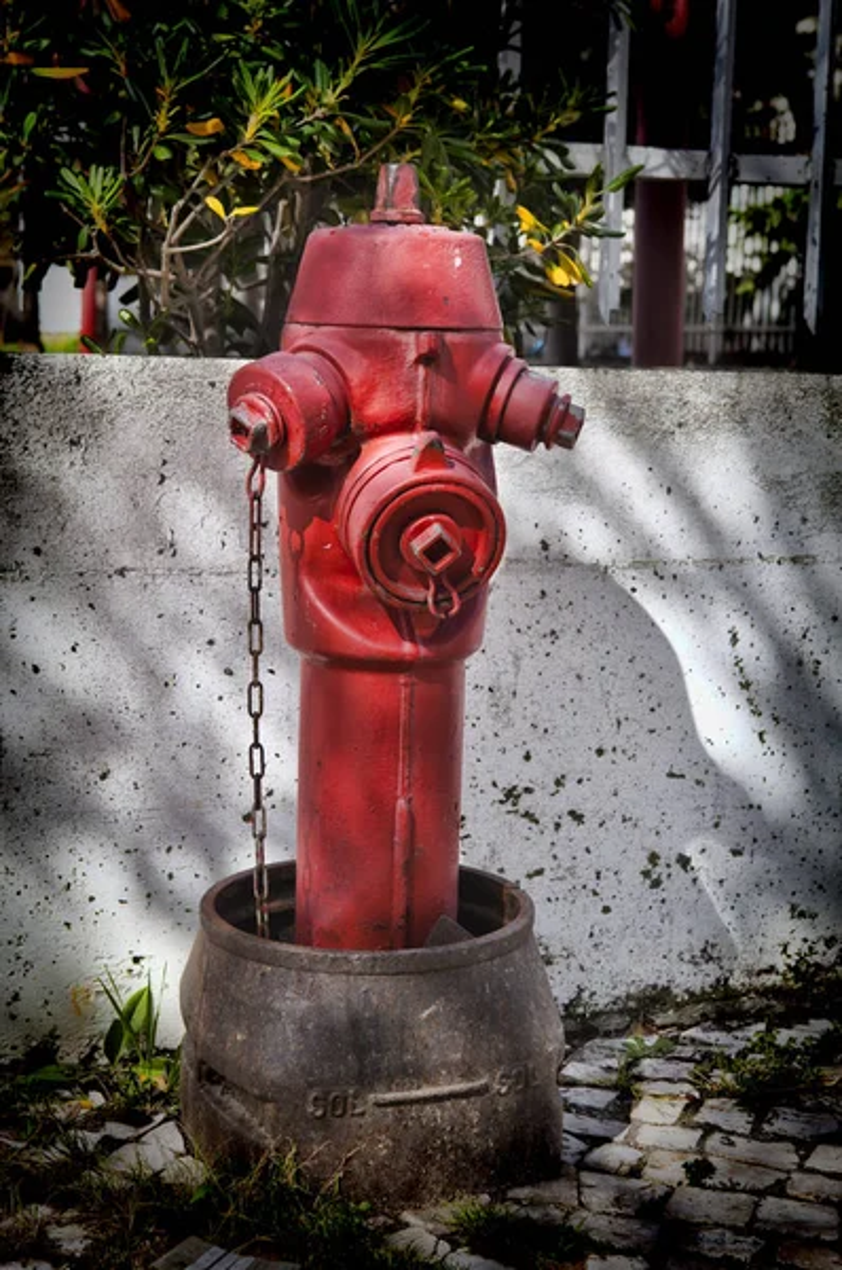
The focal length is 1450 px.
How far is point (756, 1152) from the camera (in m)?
3.162
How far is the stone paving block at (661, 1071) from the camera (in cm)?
359.0
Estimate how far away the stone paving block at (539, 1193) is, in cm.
293.9
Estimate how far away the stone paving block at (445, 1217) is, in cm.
281.6
